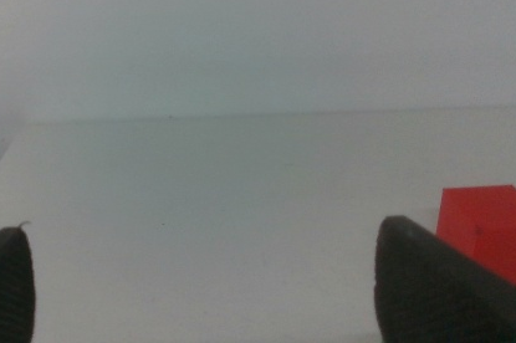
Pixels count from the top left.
<question>Looking at the image, how far left or right of the fingertips is the red cube? Roughly is fine. Tell me briefly.</question>
<answer>Estimate: 190mm to the right.</answer>
<question>Camera-to-red cube range? Roughly is fine. Tell me briefly.</question>
<answer>The red cube sits about 357mm away.</answer>
